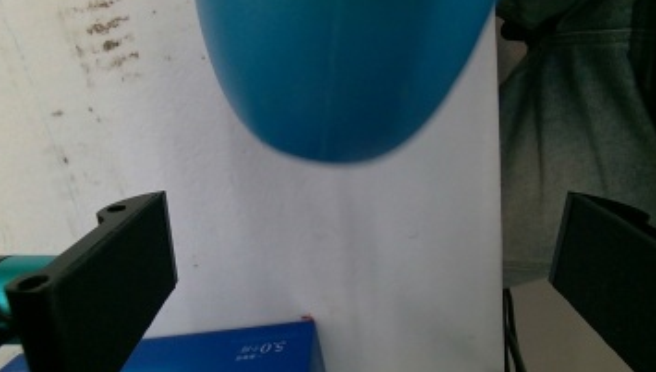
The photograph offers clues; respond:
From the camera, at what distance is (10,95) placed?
270 mm

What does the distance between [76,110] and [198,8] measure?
115mm

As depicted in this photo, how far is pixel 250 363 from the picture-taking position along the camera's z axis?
27.0 cm

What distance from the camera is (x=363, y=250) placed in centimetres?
29.4

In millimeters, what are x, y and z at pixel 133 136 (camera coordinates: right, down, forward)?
(-133, -34, 275)

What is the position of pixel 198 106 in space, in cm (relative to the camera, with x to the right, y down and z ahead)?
(-8.6, -5.3, 26.8)

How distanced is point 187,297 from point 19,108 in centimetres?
17.5

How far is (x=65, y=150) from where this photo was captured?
0.279 meters

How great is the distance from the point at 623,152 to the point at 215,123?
0.363 metres

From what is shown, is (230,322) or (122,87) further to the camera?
(230,322)

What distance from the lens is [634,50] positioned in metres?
0.342

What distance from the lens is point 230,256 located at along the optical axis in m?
0.298

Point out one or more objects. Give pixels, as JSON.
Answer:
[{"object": "bottle", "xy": [342, 60]}]

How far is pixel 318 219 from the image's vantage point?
28.8 cm

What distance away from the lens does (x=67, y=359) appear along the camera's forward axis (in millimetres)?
62

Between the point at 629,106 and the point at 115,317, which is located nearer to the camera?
the point at 115,317

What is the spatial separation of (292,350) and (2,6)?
0.956 ft

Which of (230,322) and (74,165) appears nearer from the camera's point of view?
(74,165)
